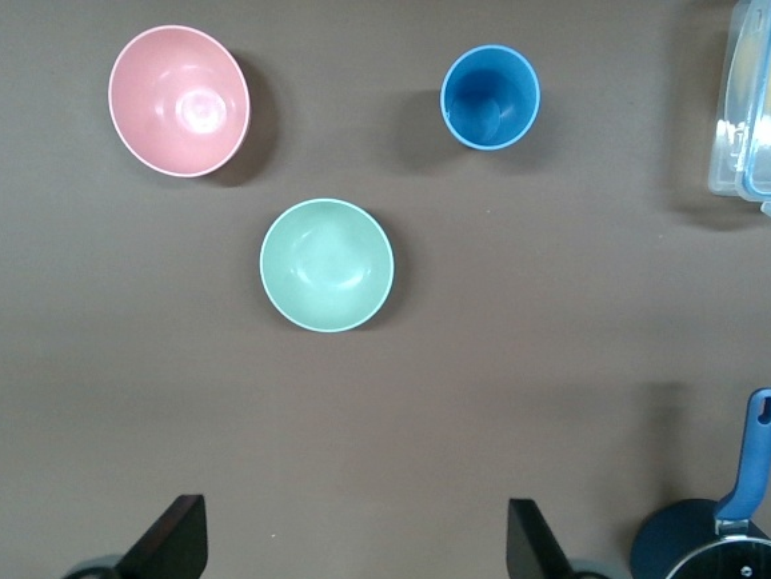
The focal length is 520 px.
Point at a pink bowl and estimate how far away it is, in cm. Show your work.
Pixel: (176, 90)
Opposite edges: (130, 150), (227, 52)
Size in the image = √((227 - 130)² + (150 - 52)²) = 138 px
True size ≈ 13.3 cm
Distance = focal length · true size / size in the image = 520 · 13.3 / 138 = 50.1 cm
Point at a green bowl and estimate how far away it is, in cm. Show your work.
Pixel: (326, 263)
Opposite edges: (260, 265), (392, 265)
Size in the image = 392 - 260 = 132 px
True size ≈ 13.4 cm
Distance = focal length · true size / size in the image = 520 · 13.4 / 132 = 52.8 cm
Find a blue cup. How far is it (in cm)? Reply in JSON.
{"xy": [491, 86], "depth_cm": 50.0}
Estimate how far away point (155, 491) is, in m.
0.64
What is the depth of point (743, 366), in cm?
58.6
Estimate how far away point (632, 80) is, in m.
0.52
